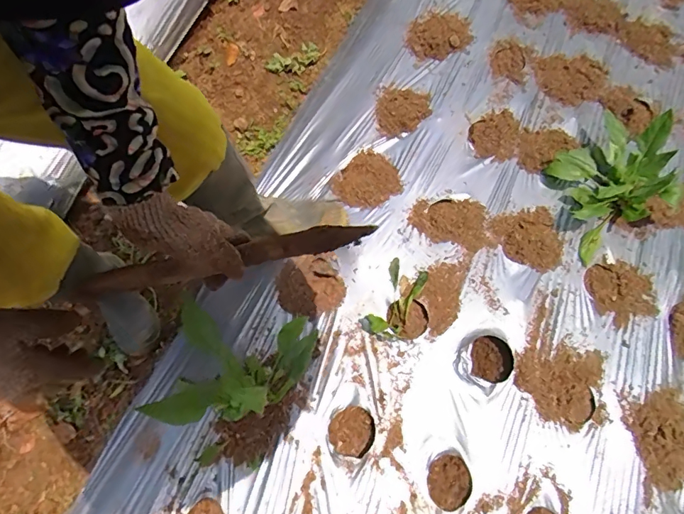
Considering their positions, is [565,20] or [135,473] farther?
[565,20]

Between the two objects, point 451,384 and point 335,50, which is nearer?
point 451,384

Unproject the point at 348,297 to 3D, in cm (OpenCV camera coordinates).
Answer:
(1.2, 7.2, 84.0)

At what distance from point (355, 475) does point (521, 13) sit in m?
1.071

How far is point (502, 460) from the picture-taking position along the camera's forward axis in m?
0.747

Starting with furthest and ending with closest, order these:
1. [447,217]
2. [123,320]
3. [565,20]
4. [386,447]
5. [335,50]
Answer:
[335,50]
[565,20]
[123,320]
[447,217]
[386,447]

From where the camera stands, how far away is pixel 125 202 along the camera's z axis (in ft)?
1.354

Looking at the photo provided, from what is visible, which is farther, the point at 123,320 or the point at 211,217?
the point at 123,320

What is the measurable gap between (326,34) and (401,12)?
260mm

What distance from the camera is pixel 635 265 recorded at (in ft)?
2.914

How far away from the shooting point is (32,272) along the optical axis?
616 millimetres

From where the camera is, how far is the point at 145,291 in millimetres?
1062

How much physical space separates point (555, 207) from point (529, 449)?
453 mm

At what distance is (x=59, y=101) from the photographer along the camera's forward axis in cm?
36.9

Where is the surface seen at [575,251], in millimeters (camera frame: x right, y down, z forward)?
(440, -10, 885)

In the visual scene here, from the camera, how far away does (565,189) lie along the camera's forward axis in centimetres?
92.4

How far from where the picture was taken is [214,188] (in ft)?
2.640

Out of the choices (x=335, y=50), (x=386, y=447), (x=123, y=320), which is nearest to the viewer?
(x=386, y=447)

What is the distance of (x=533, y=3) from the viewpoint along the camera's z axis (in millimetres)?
1112

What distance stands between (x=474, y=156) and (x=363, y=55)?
0.399 meters

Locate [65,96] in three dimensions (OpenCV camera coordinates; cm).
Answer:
(-21.6, -12.5, 36.7)

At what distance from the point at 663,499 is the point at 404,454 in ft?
1.364

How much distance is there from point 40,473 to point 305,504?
589mm
